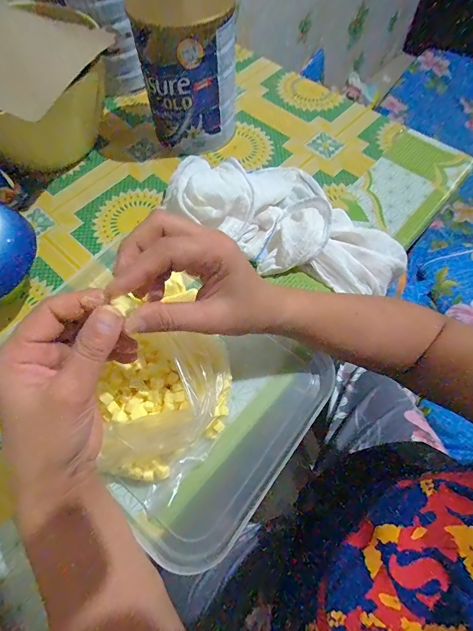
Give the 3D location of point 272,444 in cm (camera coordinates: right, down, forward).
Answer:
(3.6, 12.9, 33.8)

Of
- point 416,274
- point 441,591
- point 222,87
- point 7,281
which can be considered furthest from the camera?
point 416,274

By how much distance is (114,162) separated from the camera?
511 millimetres

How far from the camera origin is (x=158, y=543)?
294 mm

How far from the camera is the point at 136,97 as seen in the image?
57.2cm

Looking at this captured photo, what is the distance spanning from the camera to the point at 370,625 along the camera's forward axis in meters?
0.24

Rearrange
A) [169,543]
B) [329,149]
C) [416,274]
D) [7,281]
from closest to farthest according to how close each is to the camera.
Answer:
[169,543] < [7,281] < [329,149] < [416,274]

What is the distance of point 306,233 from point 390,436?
0.38 m

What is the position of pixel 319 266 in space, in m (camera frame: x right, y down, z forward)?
(0.100, -0.059, 0.408)

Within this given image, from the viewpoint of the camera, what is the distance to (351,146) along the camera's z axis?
52.1 centimetres

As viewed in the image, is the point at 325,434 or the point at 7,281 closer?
the point at 7,281

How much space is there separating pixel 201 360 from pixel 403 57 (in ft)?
8.31

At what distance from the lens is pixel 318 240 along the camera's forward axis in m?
0.40

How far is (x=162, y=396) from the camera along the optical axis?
12.32 inches

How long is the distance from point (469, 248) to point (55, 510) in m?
1.49

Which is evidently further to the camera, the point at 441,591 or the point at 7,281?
the point at 7,281

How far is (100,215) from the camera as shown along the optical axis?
0.46 m

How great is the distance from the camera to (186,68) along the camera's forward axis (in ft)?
1.35

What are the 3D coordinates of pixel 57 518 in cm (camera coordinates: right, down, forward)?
(-10.8, 12.2, 20.4)

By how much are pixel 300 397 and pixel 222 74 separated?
41.4 cm

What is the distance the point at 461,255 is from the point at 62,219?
129.2cm

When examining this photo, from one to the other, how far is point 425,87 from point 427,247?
1483 mm

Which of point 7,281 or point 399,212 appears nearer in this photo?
point 7,281
